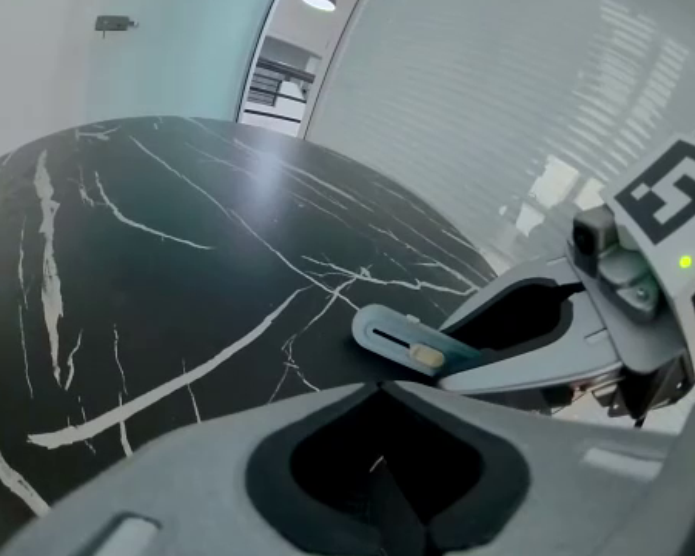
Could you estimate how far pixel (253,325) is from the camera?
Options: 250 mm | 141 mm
141 mm
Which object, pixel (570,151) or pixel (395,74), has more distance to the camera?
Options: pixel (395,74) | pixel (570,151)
pixel (395,74)
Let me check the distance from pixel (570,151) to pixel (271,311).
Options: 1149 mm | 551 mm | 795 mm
551 mm
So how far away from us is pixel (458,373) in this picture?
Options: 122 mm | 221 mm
122 mm
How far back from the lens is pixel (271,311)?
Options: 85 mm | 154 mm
154 mm
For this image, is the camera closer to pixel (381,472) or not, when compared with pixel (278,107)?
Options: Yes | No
Yes
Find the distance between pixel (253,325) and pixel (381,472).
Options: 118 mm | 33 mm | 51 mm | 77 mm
118 mm
